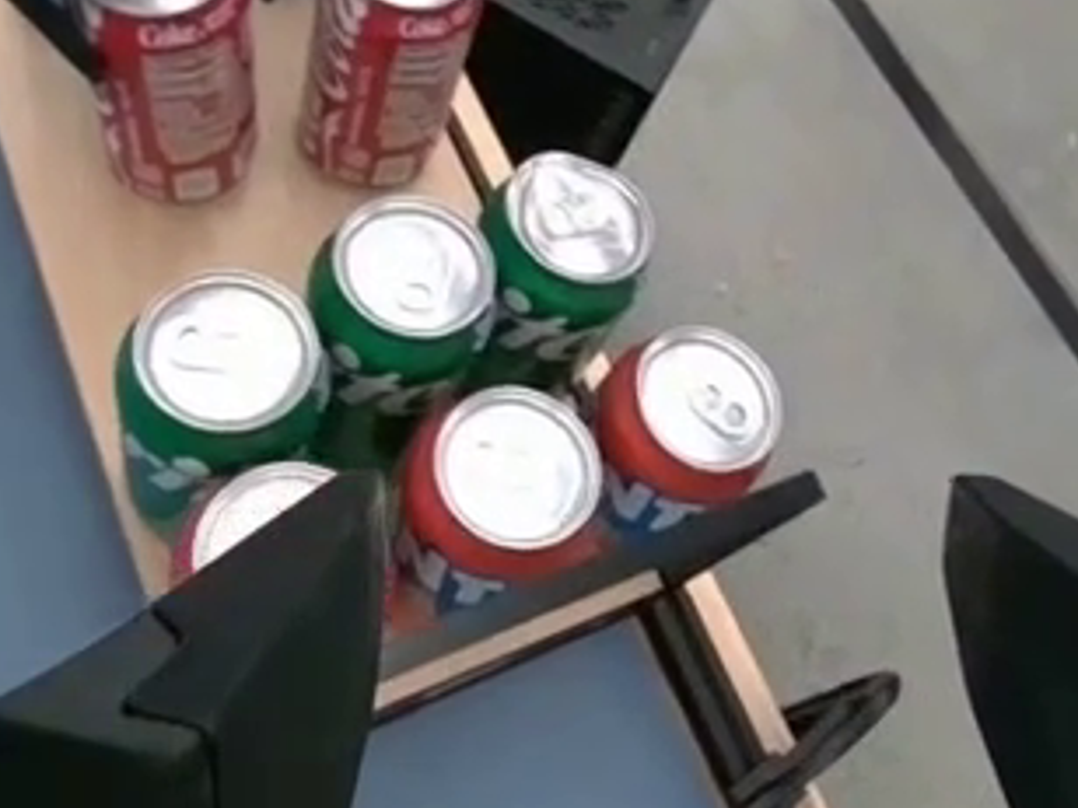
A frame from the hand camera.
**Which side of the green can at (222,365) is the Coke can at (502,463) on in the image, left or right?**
right

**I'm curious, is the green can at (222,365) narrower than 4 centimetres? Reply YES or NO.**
NO

